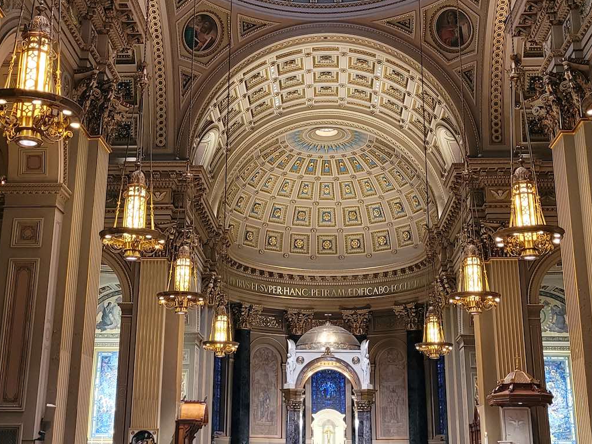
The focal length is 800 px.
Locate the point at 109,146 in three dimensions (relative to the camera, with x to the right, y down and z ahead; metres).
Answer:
(-3.08, -1.26, 13.22)

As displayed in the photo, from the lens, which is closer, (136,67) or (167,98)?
(136,67)

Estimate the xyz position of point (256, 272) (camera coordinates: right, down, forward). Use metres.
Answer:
(-1.37, 1.74, 28.10)

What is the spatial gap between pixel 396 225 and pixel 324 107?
5960 millimetres

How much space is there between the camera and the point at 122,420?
17.4 m

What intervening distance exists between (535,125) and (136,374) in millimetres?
10709

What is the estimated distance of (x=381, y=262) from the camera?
29.0m

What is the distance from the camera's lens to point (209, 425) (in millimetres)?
22906

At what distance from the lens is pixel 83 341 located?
38.1 feet

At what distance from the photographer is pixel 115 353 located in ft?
89.8

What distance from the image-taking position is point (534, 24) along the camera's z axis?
12828mm

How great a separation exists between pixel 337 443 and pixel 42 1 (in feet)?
83.2

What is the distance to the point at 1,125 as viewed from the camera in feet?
22.8

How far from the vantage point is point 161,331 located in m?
17.7

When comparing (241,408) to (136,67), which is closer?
(136,67)

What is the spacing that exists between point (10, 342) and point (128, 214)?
2418 millimetres

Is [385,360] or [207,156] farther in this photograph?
[385,360]

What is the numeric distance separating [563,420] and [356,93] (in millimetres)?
13590

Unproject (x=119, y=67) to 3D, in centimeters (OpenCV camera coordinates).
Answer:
(-334, -291, 1504)

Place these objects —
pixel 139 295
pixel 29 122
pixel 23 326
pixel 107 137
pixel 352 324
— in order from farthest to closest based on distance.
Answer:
pixel 352 324 > pixel 139 295 > pixel 107 137 > pixel 23 326 > pixel 29 122

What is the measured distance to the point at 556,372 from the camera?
28.6 meters

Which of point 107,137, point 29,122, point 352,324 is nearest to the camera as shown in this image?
point 29,122

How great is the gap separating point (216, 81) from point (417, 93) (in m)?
5.62
